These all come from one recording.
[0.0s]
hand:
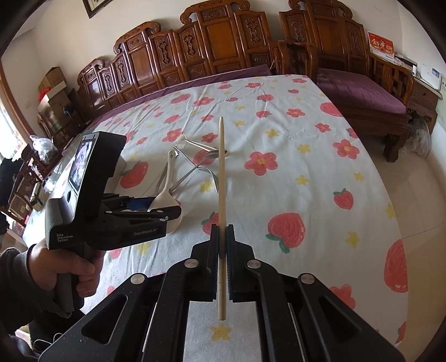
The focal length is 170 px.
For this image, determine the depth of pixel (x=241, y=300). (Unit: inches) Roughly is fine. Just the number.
3
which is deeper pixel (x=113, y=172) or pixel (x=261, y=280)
pixel (x=113, y=172)
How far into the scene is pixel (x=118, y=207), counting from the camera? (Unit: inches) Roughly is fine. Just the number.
8
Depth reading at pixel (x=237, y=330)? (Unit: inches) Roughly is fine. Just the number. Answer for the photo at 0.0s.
6
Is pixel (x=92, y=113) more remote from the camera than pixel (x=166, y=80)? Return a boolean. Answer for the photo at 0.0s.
True
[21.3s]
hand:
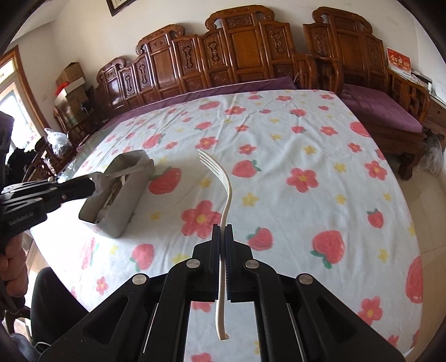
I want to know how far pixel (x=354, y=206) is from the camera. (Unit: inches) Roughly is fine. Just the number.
8
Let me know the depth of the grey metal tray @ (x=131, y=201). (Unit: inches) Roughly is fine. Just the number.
12
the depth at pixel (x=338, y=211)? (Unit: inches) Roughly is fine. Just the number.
8
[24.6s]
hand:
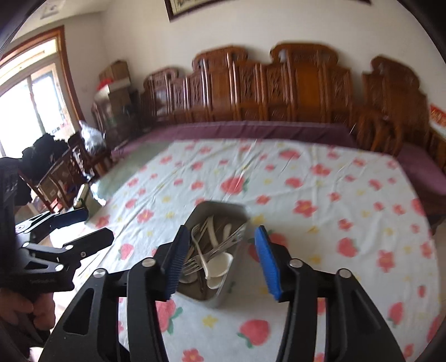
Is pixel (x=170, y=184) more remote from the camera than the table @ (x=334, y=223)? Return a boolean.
True
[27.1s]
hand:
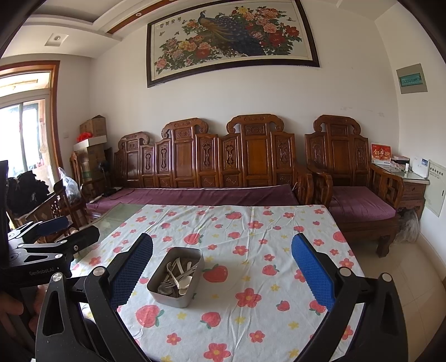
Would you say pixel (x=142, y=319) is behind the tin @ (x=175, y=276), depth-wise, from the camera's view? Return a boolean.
False
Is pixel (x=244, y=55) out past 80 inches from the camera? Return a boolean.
False
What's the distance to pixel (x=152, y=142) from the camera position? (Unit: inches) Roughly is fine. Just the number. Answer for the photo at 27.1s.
70
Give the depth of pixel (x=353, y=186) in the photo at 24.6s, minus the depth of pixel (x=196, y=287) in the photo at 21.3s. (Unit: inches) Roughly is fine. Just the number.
13
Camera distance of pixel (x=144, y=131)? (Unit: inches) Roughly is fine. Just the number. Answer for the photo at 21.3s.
23
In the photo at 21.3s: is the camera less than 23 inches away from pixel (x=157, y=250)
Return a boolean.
True
